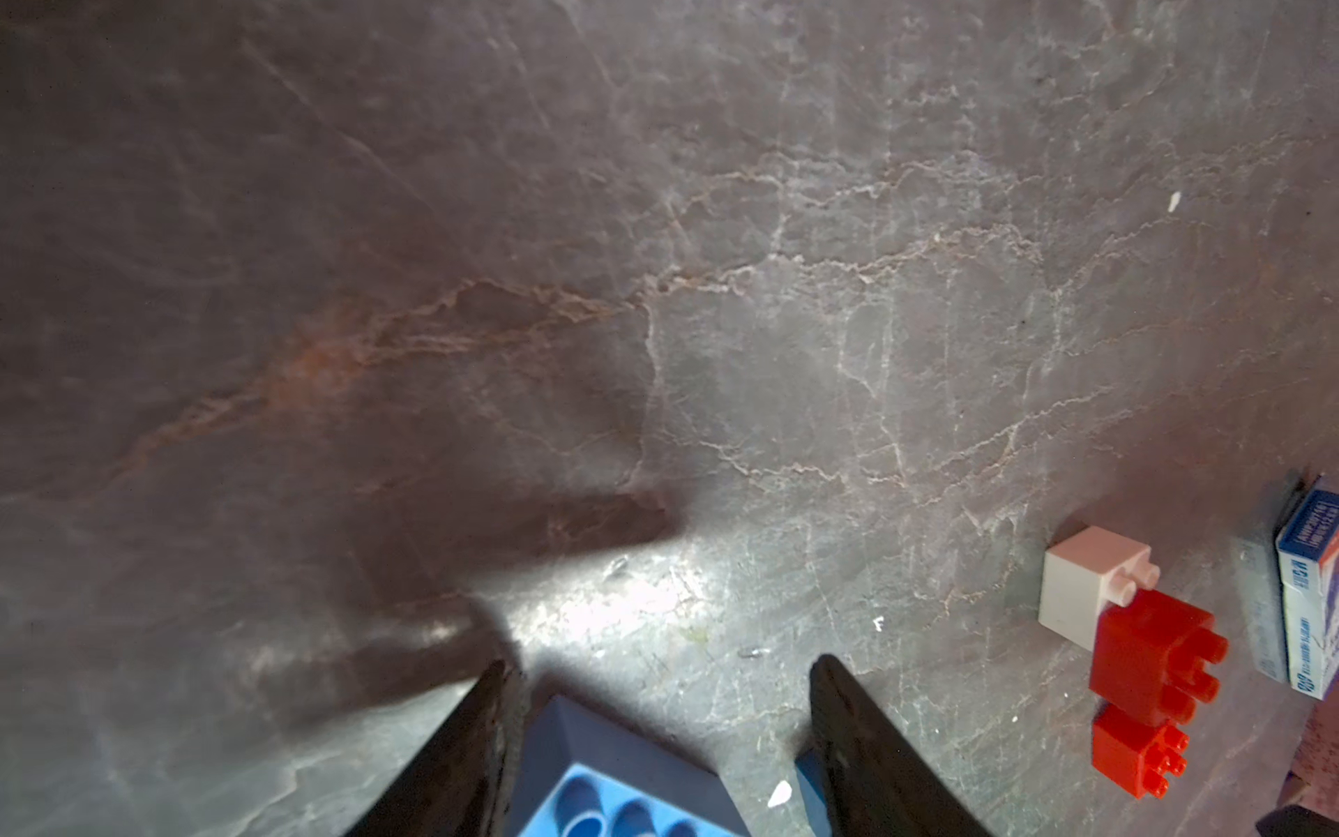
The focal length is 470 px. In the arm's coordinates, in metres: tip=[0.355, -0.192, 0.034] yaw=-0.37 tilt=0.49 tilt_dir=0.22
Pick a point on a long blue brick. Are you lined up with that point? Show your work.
Long blue brick: pixel (616, 782)
Going straight down, the gripper lands at: (629, 621)
Gap right in the image ≈ -0.009 m
Gap up in the image ≈ -0.023 m
Image right, in the arm's axes = (cos(yaw), sin(yaw)) = (cos(-0.37), sin(-0.37)) = (0.932, -0.362)
Image up, in the arm's axes = (-sin(yaw), cos(yaw)) = (0.362, 0.932)
Move = gap right * image right + gap up * image up = -0.009 * (0.932, -0.362) + (-0.023) * (0.362, 0.932) = (-0.017, -0.018) m
New position = tip + move = (0.355, -0.192) + (-0.017, -0.018) = (0.338, -0.210) m
Distance to move = sqrt((-0.017)^2 + (-0.018)^2) = 0.025 m
Lined up (within 0.02 m)? 0.025 >= 0.02, so no
